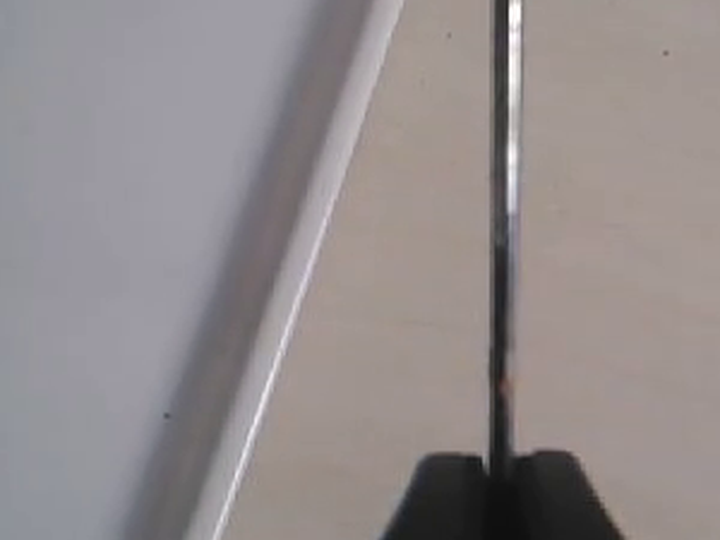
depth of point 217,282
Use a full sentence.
Point 217,282 has a depth from the camera of 25.5 centimeters.

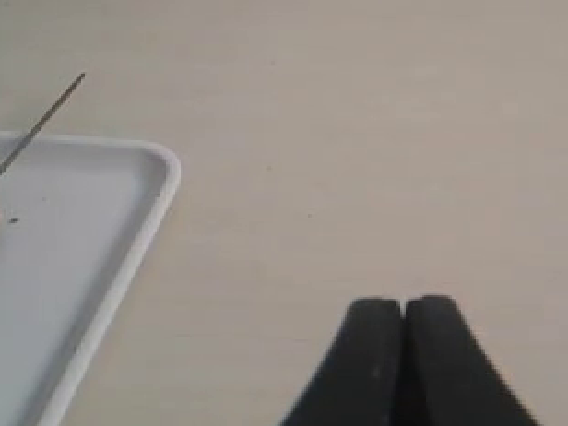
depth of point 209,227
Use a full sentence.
Point 209,227 has a depth from the camera of 42.3 centimeters.

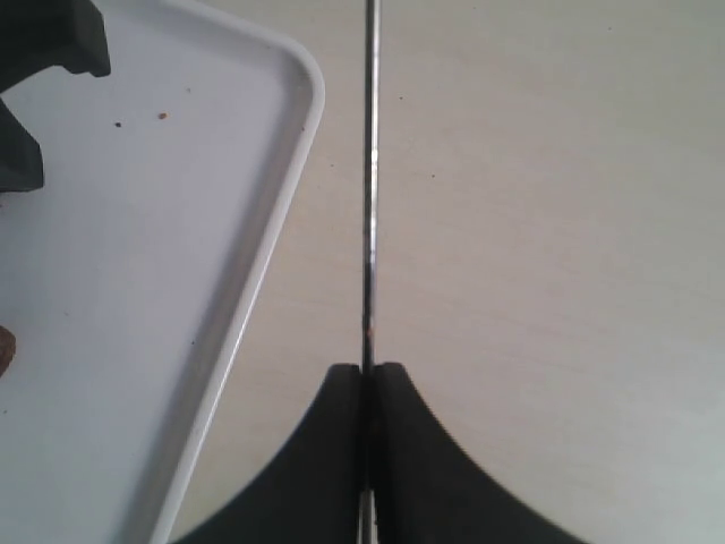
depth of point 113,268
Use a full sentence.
Point 113,268 has a depth from the camera of 24.3 centimeters.

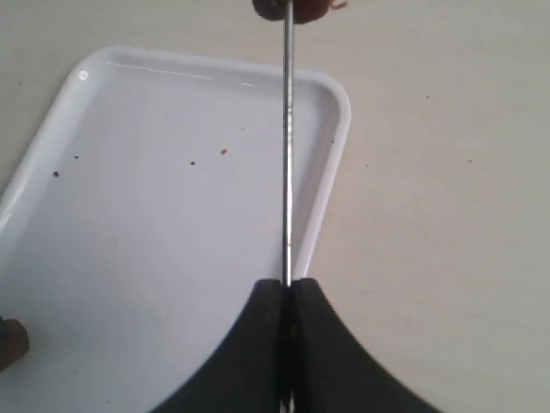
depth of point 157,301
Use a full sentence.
Point 157,301 has a depth from the camera of 24.6 centimeters.

